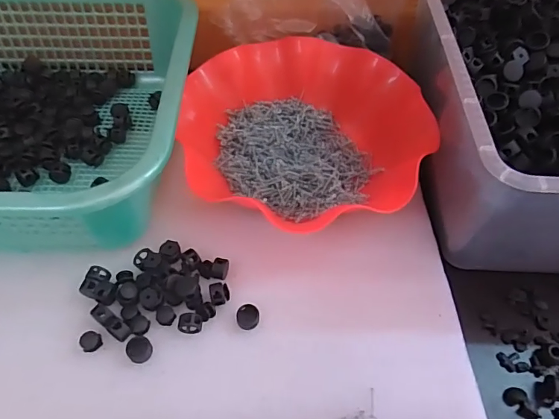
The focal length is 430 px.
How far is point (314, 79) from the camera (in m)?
0.374
